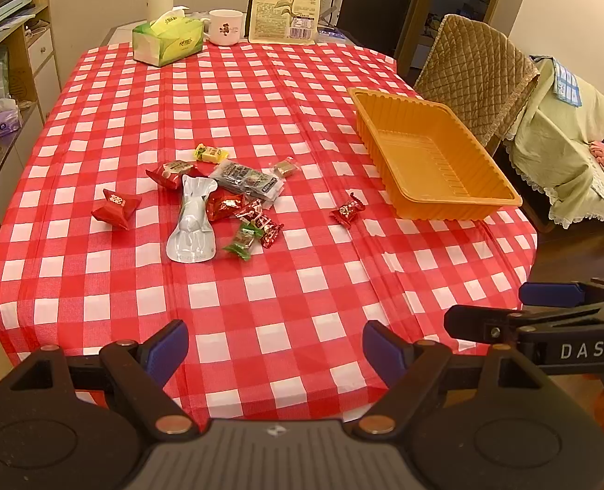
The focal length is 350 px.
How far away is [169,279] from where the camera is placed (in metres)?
0.326

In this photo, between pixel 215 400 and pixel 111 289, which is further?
pixel 111 289

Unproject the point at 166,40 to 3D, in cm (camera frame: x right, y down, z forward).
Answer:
(-27.2, -42.4, 58.6)

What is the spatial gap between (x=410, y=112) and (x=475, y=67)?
66.4 centimetres

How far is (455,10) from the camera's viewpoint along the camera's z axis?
11.170 feet

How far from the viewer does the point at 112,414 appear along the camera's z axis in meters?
0.057

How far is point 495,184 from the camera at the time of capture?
0.475m

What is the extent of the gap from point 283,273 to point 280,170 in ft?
0.512

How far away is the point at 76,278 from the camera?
30.2 centimetres

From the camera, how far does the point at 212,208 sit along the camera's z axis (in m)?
0.385

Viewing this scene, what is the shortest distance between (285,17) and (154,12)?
13.52 inches

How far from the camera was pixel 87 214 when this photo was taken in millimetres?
355

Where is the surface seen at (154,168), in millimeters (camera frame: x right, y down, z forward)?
(-191, -101, 417)

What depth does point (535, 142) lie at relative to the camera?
5.744 ft

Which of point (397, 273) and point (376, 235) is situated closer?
point (397, 273)

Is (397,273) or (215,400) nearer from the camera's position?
(215,400)

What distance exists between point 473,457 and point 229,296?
30.1 cm
